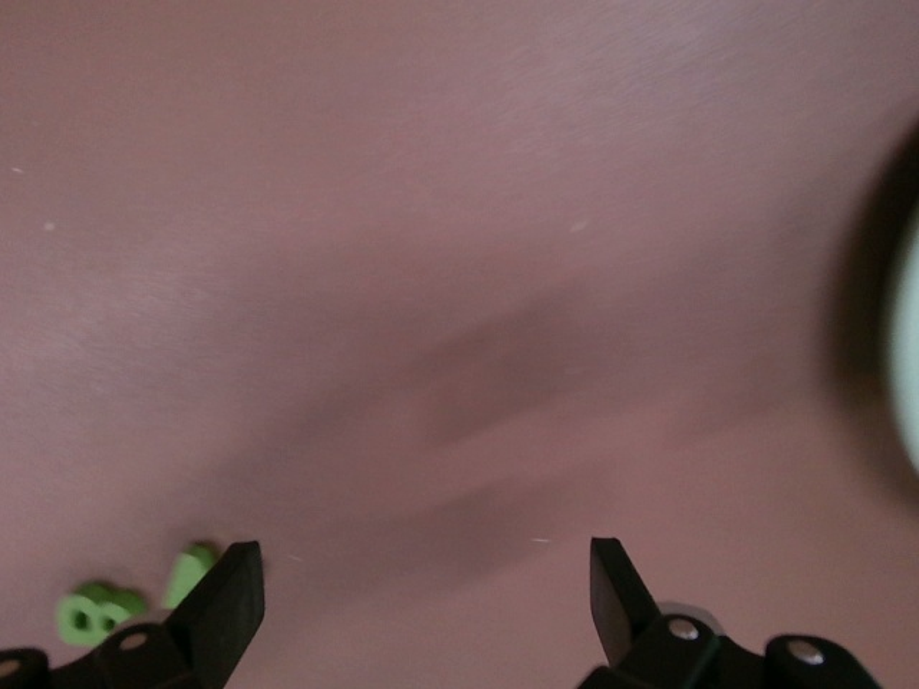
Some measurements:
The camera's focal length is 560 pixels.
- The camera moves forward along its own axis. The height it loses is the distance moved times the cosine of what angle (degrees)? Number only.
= 15
